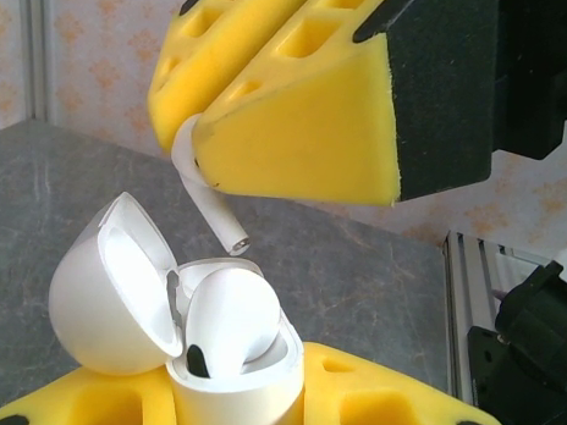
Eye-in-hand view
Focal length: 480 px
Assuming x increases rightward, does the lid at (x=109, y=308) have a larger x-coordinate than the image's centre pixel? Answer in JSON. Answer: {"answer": "no"}
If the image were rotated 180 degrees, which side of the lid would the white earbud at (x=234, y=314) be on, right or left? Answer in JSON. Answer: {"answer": "left"}
